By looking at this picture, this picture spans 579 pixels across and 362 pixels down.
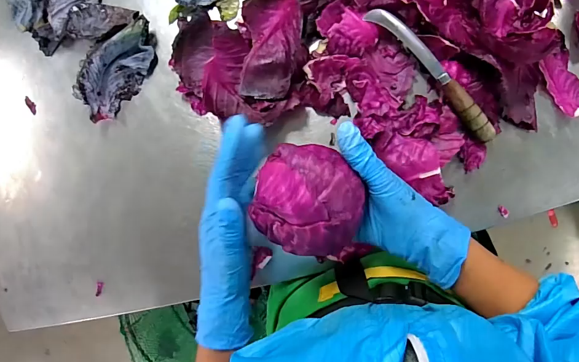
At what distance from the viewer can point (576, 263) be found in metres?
1.154

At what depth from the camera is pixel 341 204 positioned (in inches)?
11.24

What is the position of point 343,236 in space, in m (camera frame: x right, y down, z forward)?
(0.042, 0.044, 0.293)

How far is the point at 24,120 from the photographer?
1.616ft

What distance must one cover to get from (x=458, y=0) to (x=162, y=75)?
39.0cm

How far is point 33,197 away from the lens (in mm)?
490

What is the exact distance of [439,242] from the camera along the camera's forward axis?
0.297 metres

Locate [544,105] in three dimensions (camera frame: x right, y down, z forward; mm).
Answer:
(332, -109, 410)

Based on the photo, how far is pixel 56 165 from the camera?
485 millimetres

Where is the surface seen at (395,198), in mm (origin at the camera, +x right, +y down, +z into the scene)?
(85, 13, 296)

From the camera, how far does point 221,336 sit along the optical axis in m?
0.335

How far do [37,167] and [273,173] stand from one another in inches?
16.62

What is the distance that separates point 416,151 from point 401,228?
11.7cm

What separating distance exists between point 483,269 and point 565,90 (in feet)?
0.972

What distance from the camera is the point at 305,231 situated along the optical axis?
0.283 metres

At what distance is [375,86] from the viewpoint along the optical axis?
1.365 feet

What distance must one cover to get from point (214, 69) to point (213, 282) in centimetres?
24.3
